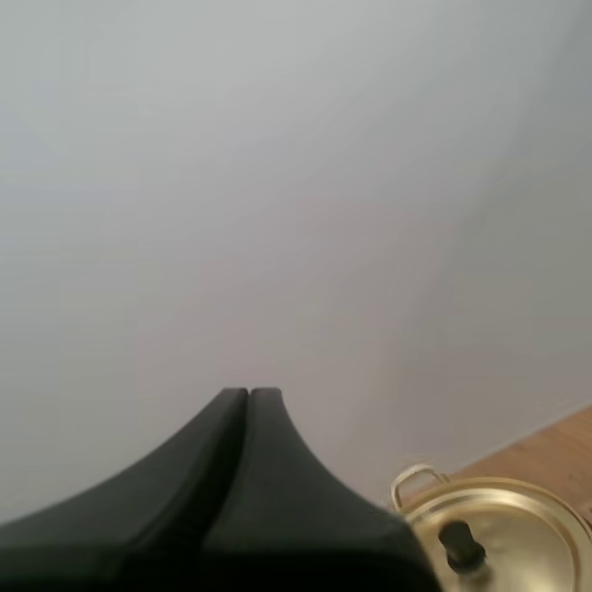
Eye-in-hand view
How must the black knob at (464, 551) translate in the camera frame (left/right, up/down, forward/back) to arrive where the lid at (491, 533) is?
Right by 2.9 centimeters / up by 0.1 centimeters / forward by 2.4 centimeters
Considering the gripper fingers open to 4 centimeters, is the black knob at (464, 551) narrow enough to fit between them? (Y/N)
Y
